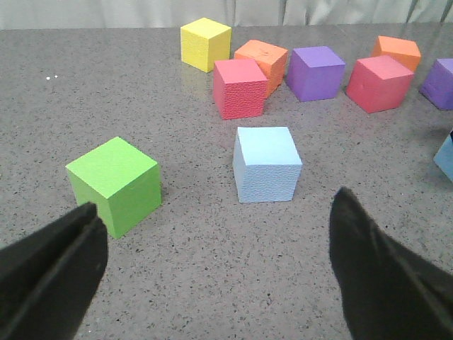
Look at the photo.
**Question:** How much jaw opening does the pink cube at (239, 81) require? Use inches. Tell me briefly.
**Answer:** The estimated width of the pink cube at (239, 81) is 3.0 in.

